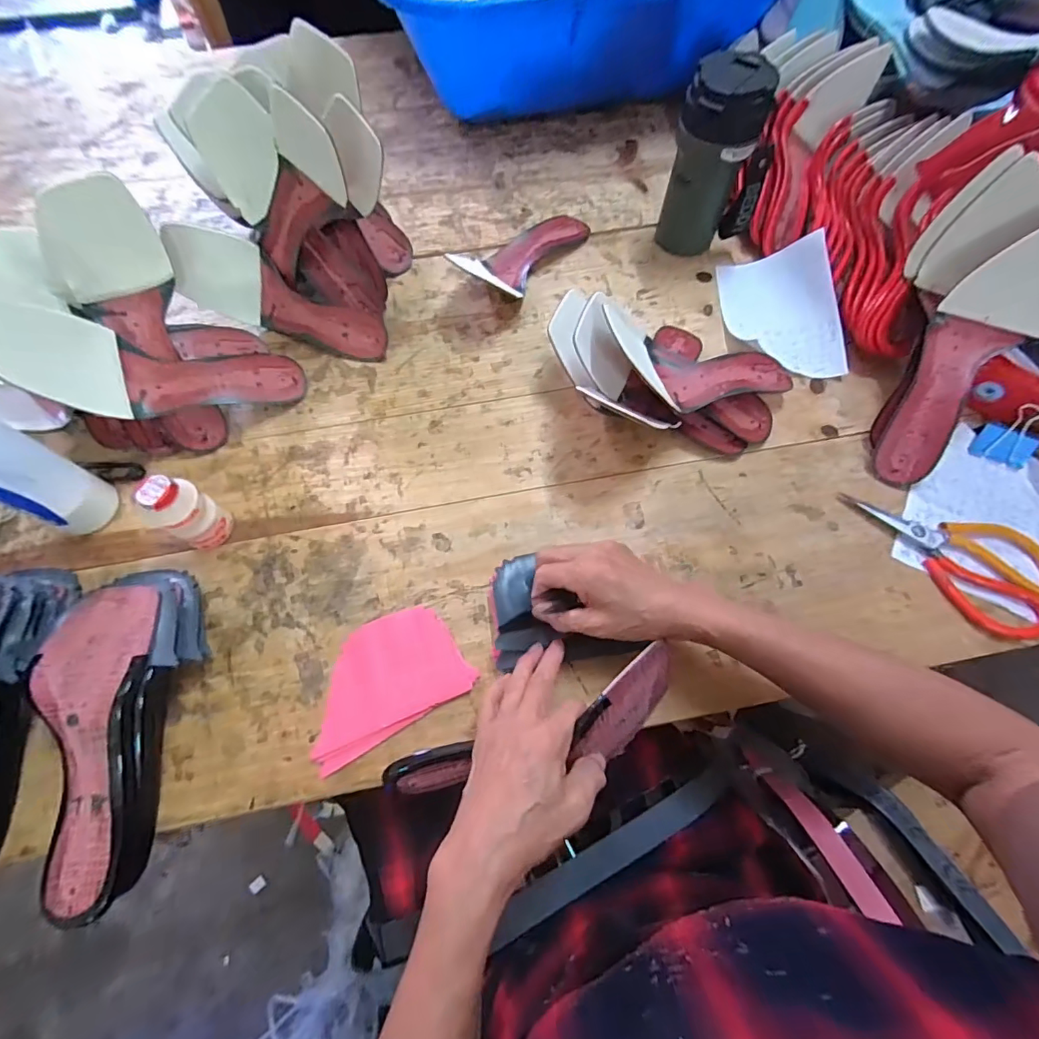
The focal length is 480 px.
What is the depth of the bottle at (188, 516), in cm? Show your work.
Edge pixels: (135, 488), (230, 535)
Actual span ~ 9.7 cm
Span in the image = sqrt((230 - 135)**2 + (535 - 488)**2) = 106 px
Depth = focal length * actual span / span in the image = 480 * 9.7 / 106 = 43.9 cm
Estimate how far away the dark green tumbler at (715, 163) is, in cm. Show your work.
Edge pixels: (740, 50), (698, 255)
Actual span ~ 24.6 cm
Span in the image = sqrt((740 - 698)**2 + (255 - 50)**2) = 209 px
Depth = focal length * actual span / span in the image = 480 * 24.6 / 209 = 56.5 cm
